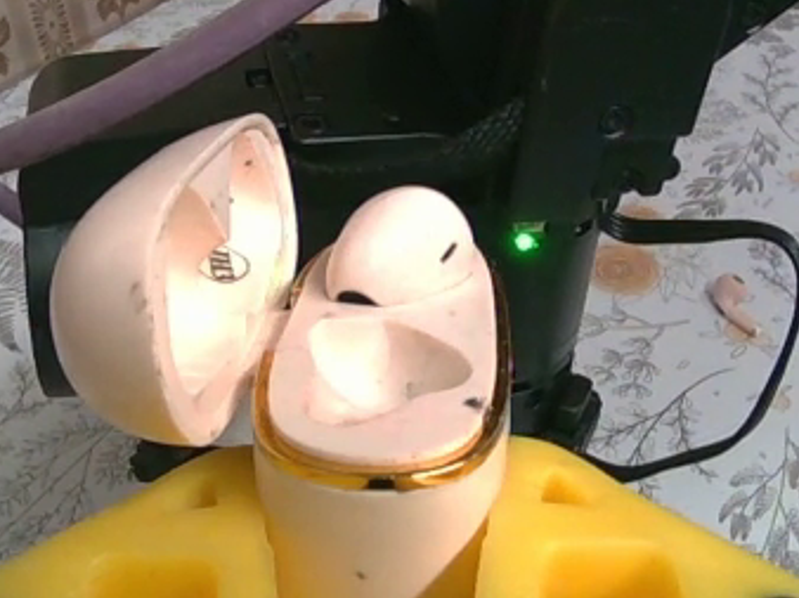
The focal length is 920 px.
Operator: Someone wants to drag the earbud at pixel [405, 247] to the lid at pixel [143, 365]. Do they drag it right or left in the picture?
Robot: left
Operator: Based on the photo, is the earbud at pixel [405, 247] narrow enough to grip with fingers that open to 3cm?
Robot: Yep.
